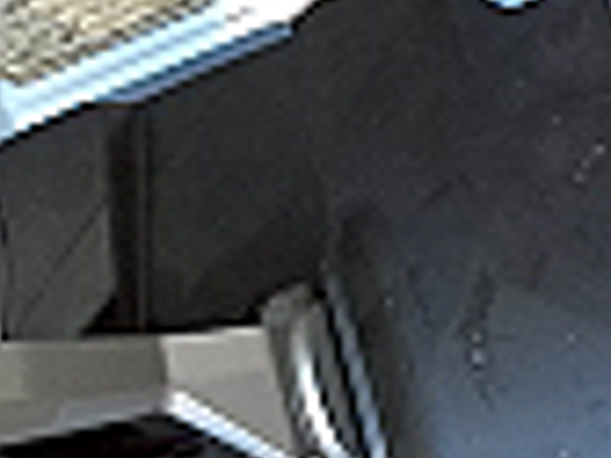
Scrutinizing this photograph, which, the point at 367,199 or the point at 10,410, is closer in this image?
the point at 10,410

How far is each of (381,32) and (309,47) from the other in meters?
0.06

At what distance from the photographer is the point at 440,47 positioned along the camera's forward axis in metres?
0.46

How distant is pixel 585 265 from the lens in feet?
1.26

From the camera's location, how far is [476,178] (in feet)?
1.40

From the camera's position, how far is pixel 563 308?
1.254 ft

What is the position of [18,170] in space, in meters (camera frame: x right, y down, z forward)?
(-0.264, -0.054, 0.609)

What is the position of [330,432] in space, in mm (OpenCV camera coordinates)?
(15, 113, 350)

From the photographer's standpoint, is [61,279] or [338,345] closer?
[338,345]

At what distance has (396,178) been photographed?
0.45 metres

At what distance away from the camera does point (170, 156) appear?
0.59 metres

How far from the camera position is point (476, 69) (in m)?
0.45

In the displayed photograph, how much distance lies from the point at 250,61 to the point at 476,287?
1.016 feet

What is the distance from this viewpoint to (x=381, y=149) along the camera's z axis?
1.514 ft

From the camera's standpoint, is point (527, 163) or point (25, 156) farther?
point (25, 156)

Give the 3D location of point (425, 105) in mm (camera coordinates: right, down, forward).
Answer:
(88, -90, 457)

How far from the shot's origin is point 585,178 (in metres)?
0.40

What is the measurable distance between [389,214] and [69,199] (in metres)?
0.29

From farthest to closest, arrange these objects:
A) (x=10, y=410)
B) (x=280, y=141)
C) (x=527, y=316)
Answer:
1. (x=280, y=141)
2. (x=527, y=316)
3. (x=10, y=410)

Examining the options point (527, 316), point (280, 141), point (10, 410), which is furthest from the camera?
point (280, 141)

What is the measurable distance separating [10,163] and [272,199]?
0.875ft

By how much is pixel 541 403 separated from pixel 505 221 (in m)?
0.12

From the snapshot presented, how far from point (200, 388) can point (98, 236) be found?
0.953ft
